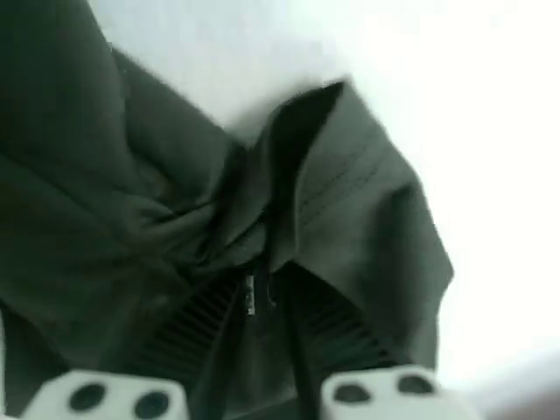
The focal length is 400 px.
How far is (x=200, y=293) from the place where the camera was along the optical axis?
0.110 m

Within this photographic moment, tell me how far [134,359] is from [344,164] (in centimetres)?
8.0

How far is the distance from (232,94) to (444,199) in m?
0.079

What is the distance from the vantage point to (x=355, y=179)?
0.128m

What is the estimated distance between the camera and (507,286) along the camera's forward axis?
5.84 inches

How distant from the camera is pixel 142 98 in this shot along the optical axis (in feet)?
0.388

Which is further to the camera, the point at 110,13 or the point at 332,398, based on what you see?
the point at 110,13

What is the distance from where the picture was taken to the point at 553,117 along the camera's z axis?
125 mm

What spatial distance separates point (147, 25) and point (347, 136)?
67 millimetres

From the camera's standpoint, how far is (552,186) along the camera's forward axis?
0.134 meters

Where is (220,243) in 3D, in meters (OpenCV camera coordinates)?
(-0.018, 0.012, 0.129)

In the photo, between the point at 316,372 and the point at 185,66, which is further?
the point at 185,66

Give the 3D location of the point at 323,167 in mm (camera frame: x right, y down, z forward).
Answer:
(15, -12, 124)

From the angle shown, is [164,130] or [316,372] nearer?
[316,372]

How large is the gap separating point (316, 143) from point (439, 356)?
104 millimetres

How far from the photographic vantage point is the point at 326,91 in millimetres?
119

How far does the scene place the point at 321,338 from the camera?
92 mm

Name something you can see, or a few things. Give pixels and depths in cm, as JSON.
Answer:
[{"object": "black shirt", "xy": [105, 201], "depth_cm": 12.7}]
